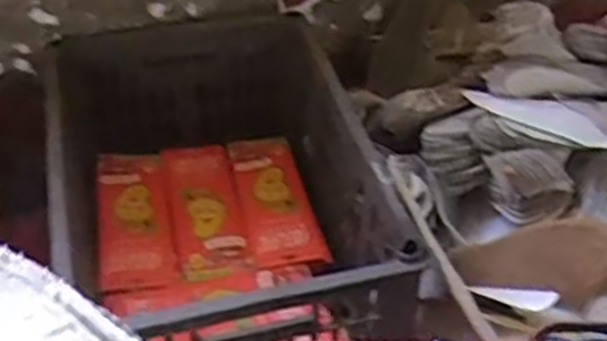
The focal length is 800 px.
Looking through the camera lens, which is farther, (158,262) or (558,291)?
(158,262)

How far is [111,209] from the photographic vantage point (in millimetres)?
1061

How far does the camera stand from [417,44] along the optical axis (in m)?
1.264

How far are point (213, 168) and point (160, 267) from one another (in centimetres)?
19.4

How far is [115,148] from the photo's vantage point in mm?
1162

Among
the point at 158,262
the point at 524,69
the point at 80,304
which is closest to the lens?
the point at 80,304

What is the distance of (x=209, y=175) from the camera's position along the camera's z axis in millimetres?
1132

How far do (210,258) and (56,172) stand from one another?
0.836ft

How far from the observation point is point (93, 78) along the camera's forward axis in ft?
3.486

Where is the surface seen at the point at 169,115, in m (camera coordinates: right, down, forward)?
(-0.195, -0.080, 1.167)

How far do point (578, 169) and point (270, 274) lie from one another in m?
0.395

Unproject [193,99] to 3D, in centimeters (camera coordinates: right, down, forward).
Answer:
(-15.9, -10.2, 115.5)

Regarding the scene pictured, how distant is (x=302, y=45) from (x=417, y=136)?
218 mm

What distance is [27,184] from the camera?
113.3 centimetres

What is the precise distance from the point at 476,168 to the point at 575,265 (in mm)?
159

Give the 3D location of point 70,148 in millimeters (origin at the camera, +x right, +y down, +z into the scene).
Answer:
(-319, -30, 1096)

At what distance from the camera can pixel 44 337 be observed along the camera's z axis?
31.4cm

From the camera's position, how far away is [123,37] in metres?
1.089

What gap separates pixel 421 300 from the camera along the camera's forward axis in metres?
0.831

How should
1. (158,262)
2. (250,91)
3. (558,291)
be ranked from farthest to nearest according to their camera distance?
(250,91) > (158,262) > (558,291)

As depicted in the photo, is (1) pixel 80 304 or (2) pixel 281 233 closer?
(1) pixel 80 304

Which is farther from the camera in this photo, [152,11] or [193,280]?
[152,11]

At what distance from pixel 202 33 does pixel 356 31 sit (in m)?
0.292
